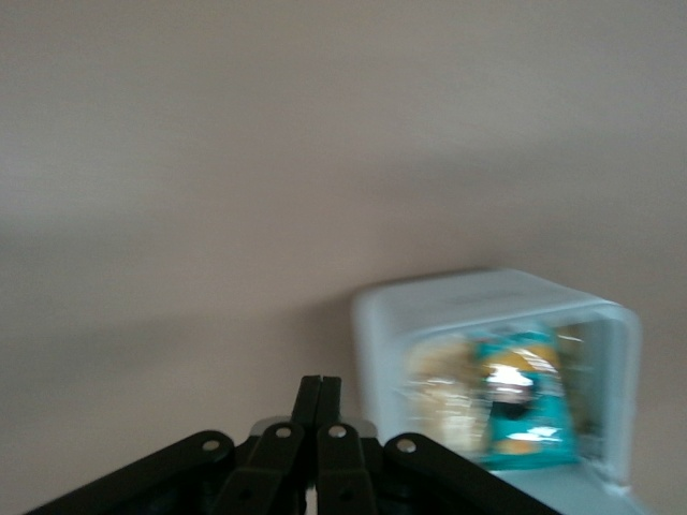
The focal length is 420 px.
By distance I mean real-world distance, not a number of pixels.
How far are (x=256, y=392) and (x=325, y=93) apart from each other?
0.243 metres

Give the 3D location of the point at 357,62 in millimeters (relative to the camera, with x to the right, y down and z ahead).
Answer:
(8, -146, 304)

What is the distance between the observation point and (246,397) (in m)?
0.344

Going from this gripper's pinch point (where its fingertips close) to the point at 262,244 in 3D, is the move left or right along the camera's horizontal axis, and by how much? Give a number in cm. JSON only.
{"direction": "left", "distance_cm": 5.5}

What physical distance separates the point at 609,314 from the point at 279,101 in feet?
0.843

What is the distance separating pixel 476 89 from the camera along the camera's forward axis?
1.054 ft

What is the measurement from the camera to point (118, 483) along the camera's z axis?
9.4 centimetres

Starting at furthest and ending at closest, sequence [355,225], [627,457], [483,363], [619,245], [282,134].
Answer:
1. [627,457]
2. [619,245]
3. [355,225]
4. [282,134]
5. [483,363]

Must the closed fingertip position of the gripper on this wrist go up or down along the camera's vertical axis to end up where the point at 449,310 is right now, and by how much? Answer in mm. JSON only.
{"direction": "up", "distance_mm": 31}

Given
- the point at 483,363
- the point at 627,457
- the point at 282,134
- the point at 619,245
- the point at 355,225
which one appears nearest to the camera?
the point at 483,363

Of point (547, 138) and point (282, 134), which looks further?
point (547, 138)

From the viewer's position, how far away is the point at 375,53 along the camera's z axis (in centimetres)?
30.5

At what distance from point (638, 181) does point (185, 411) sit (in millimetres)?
432

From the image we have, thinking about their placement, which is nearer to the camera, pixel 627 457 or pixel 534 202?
pixel 534 202

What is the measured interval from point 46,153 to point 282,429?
0.281 meters

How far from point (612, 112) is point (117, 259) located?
0.411 metres

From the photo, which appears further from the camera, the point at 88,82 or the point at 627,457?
the point at 627,457

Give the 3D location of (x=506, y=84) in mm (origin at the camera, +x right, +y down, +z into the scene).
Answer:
(125, -140, 324)

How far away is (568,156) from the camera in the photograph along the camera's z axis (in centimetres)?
34.4

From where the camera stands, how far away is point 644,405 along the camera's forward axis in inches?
16.10

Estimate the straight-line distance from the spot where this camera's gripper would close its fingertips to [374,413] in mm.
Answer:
197

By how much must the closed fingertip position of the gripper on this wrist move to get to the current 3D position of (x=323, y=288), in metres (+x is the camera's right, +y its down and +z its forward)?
(-0.008, -0.041, 0.171)

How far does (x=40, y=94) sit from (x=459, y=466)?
336 mm

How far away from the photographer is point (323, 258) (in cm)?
33.0

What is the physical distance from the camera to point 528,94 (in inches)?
12.92

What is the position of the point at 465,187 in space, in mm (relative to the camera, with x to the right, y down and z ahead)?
(96, -61, 336)

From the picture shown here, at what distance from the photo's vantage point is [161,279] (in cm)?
31.5
